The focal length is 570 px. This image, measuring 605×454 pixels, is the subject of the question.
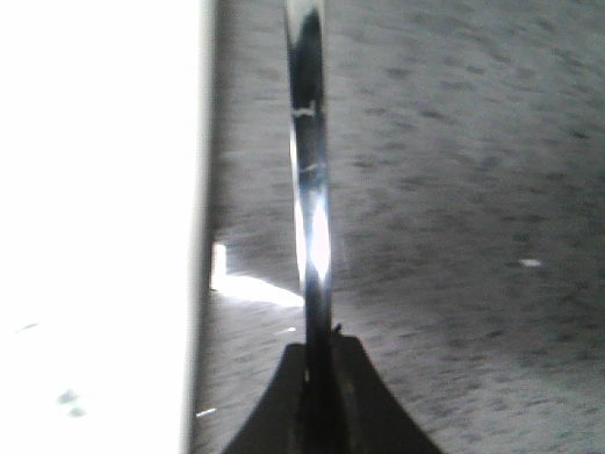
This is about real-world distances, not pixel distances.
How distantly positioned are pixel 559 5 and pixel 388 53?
47 millimetres

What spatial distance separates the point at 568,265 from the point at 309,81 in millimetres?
111

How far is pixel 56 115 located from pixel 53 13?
2.9 cm

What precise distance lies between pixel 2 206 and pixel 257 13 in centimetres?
9.8

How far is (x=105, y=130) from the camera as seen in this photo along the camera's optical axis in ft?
0.564

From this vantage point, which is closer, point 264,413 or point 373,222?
point 264,413

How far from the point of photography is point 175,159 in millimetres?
170

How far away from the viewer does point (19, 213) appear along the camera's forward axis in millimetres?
179

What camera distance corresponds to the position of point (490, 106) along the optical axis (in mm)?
161

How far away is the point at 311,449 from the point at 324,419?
0.016m

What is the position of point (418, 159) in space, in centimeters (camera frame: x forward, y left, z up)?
(16.5, -3.4, 2.0)

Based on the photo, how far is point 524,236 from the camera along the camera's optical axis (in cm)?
16.5

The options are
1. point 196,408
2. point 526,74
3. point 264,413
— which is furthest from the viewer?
point 196,408

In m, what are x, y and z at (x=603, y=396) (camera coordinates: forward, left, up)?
(0.170, -0.090, -0.051)

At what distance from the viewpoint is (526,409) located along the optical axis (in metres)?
0.174

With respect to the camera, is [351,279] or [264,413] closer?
[264,413]

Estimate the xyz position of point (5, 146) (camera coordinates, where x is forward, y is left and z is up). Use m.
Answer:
(0.176, 0.090, 0.024)

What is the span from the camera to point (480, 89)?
0.525 feet

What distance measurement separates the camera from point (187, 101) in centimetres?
16.6

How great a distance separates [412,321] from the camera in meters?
0.173

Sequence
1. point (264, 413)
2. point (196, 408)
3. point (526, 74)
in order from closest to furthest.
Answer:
point (264, 413)
point (526, 74)
point (196, 408)

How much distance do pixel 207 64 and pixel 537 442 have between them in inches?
5.94
